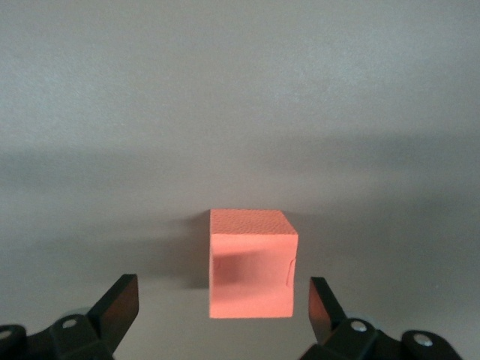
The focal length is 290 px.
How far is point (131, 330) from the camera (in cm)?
25.4
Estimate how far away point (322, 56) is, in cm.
22.3
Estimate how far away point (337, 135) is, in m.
0.24
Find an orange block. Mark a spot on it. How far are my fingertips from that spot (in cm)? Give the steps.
Where the fingertips would meet: pixel (224, 293), depth: about 16.4 cm
Orange block: pixel (251, 262), depth: about 18.9 cm
Forward = object depth - fingertip depth = 18.9 - 16.4 = 2.5 cm
Right of the fingertips: about 1.6 cm
Down from the fingertips: about -1.0 cm
Straight-line distance = sqrt(forward^2 + right^2 + down^2) = sqrt(2.5^2 + 1.6^2 + (-1.0)^2) = 3.1 cm
